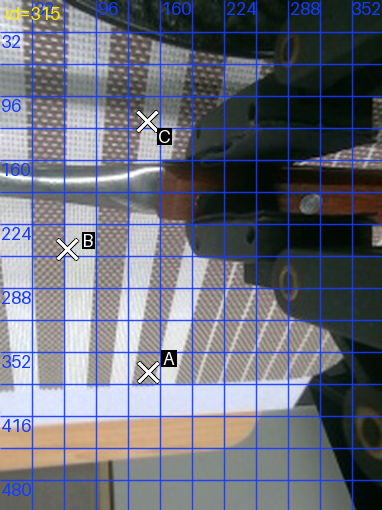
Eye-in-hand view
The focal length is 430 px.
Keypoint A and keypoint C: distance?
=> ~13.4 cm
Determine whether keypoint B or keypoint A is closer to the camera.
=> keypoint B
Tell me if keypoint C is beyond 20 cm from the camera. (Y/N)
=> N
